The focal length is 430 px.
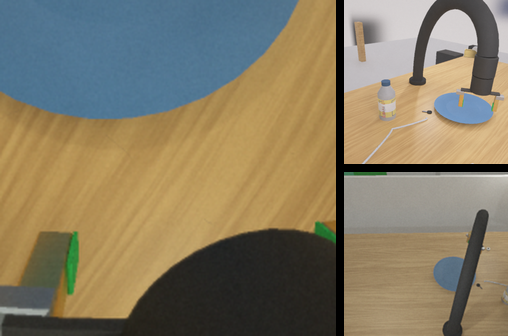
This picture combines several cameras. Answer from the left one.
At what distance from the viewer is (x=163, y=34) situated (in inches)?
8.62

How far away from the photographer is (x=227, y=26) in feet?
0.718

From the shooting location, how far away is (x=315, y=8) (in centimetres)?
23.4

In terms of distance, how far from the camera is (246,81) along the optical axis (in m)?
0.239

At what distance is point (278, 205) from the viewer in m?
0.260

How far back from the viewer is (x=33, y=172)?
0.237 meters
